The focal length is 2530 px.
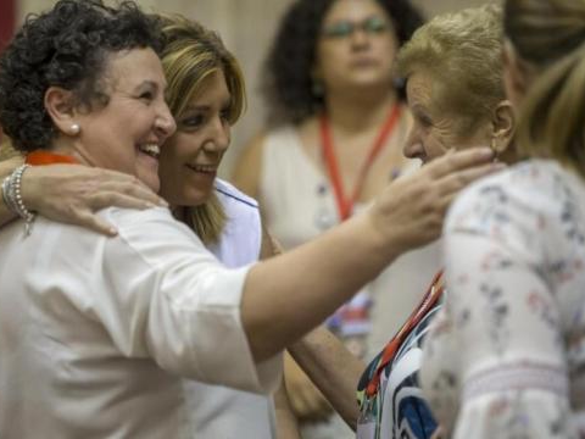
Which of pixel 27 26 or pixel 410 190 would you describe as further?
pixel 27 26

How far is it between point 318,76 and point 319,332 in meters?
4.09

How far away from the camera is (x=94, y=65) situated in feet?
13.4

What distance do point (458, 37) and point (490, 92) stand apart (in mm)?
120

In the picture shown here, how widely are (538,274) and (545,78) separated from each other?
0.27 m

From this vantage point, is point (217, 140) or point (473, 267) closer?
point (473, 267)

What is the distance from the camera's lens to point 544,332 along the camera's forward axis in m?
2.96

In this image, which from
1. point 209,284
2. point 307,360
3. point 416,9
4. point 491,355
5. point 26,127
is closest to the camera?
point 491,355

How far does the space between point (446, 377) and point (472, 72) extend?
3.87 feet

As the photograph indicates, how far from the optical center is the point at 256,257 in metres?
4.91

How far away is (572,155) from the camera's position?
3.14 meters

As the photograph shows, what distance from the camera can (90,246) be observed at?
3793 millimetres

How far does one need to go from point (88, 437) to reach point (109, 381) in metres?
0.13

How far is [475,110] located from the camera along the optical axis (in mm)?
4292

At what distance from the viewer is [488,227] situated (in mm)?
3020

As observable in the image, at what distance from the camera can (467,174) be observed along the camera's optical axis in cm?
331

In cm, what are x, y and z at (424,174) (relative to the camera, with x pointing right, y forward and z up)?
(18, 337, 6)

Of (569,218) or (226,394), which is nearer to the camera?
(569,218)

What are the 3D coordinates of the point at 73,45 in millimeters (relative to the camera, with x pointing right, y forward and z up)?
(-354, 4095, 281)

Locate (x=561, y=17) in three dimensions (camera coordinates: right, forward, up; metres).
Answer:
(0.33, 3.10, 0.25)

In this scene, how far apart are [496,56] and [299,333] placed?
3.02 ft

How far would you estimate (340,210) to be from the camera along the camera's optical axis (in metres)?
8.47

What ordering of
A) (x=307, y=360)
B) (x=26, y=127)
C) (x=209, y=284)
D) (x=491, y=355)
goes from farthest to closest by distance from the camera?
1. (x=307, y=360)
2. (x=26, y=127)
3. (x=209, y=284)
4. (x=491, y=355)
